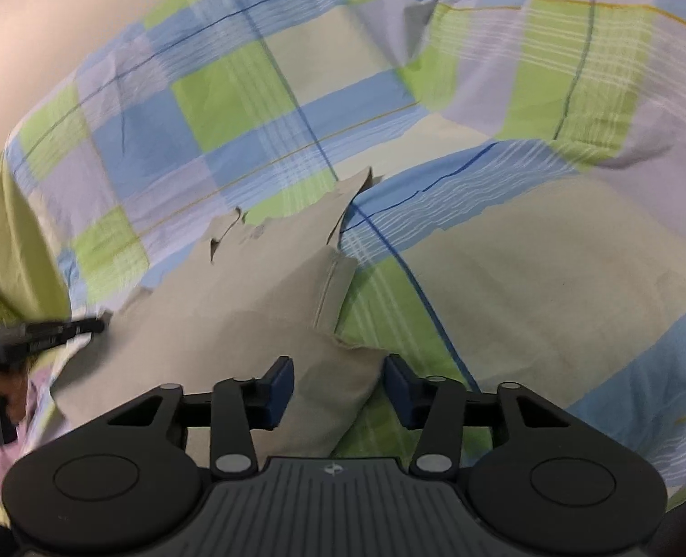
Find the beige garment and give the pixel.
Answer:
(247,307)

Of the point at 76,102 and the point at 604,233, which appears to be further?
the point at 76,102

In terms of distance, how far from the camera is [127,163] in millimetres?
524

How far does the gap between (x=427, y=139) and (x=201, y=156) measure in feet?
1.26

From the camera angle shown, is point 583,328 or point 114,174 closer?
point 583,328

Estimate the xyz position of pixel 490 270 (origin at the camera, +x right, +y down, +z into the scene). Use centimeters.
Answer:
(10.3, -0.6, 22.9)

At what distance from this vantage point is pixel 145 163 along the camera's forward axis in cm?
53.3

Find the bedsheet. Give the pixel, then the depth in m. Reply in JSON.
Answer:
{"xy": [519, 253], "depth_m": 0.225}

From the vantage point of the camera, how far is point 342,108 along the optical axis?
1.722 feet

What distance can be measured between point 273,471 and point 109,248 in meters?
0.70

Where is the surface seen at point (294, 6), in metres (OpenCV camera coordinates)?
(-0.077, -0.453, 0.448)

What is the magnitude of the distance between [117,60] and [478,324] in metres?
0.69

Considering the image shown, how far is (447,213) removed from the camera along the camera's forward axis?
0.931 feet

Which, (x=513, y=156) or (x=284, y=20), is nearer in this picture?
(x=513, y=156)

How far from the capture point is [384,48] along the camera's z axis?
47.9cm

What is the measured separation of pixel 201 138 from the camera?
538 mm

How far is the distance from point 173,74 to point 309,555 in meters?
0.66

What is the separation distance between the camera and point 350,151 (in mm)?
485

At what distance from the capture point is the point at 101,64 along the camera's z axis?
0.44m
